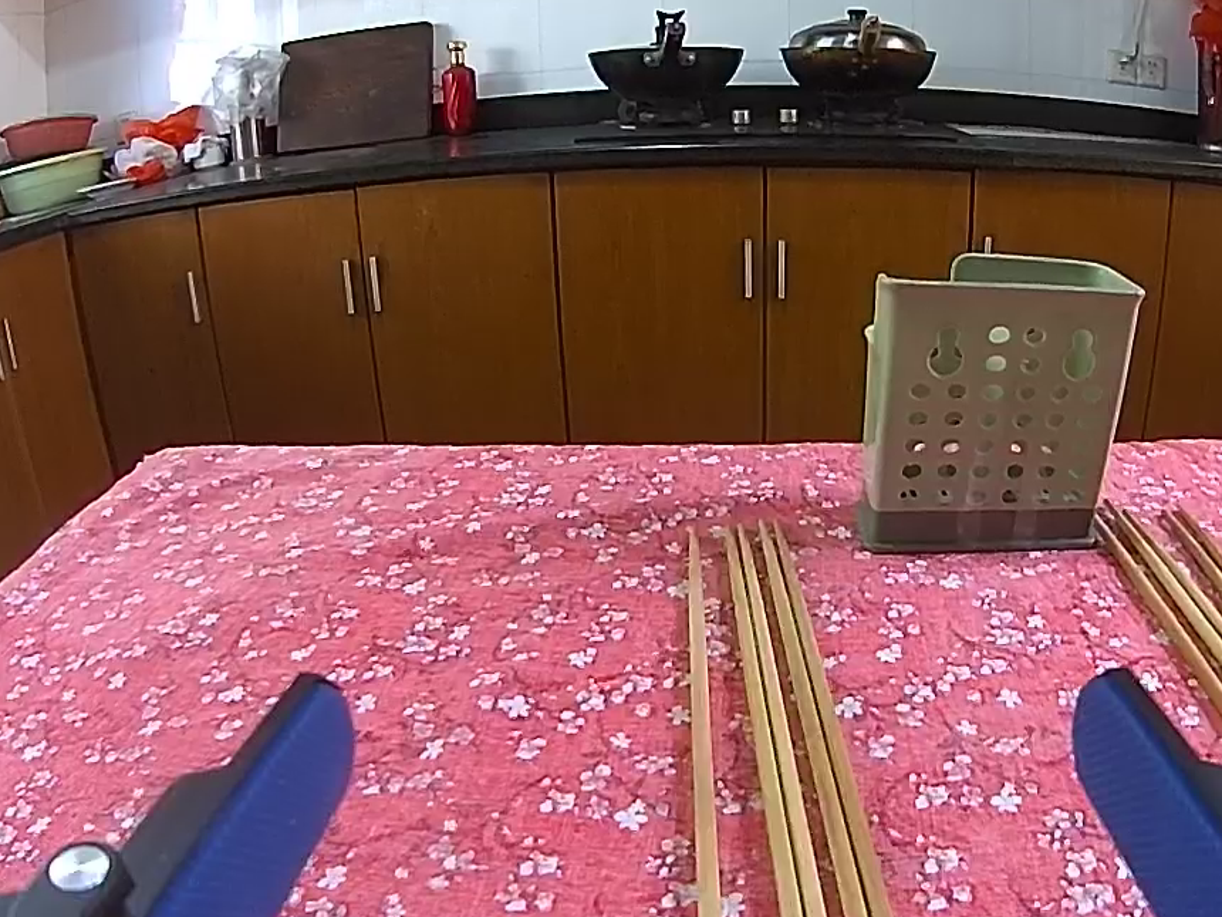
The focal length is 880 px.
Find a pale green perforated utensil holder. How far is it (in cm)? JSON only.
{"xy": [993, 422], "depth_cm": 42.3}
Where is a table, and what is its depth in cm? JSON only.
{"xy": [380, 594], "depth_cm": 41.0}
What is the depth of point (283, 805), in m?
0.09
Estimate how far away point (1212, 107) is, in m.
1.85
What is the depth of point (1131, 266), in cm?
156.8
